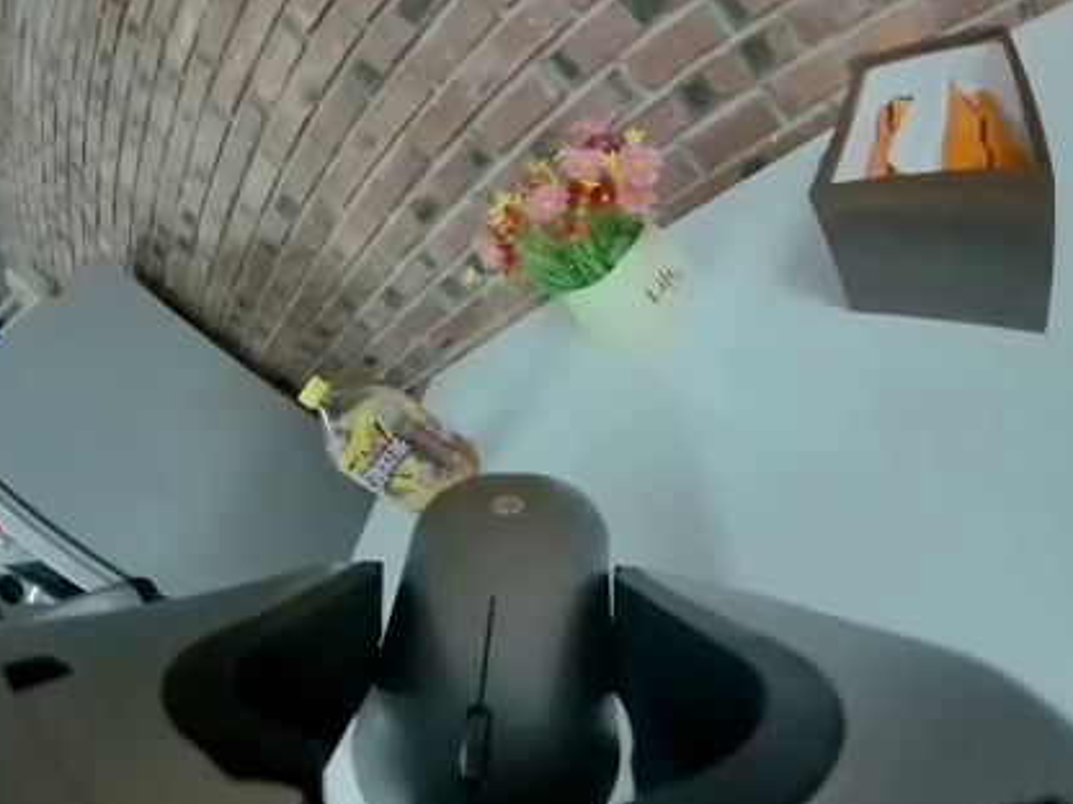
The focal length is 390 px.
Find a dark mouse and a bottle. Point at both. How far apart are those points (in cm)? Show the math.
Dark mouse: at (488, 699), depth ≈ 6.2 cm
Bottle: at (377, 447), depth ≈ 37.6 cm
Gap across the image ≈ 12.2 cm
Depth gap = 37.6 - 6.2 = 31.4 cm
Distance = √(gap across the image² + depth gap²) = √(12.2² + 31.4²) = 33.7 cm
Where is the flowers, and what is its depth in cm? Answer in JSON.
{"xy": [586, 220], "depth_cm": 31.2}
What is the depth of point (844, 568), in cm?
14.0
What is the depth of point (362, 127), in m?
0.461
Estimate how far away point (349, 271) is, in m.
0.647
